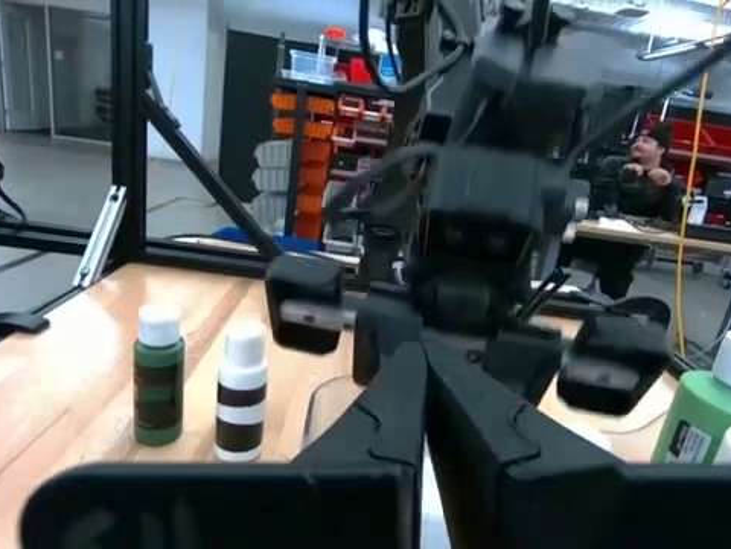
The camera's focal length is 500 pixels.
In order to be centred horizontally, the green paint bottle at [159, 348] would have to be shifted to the right.
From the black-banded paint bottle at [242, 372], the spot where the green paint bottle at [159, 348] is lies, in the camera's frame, 0.06 m to the left, 0.01 m up and 0.01 m forward.
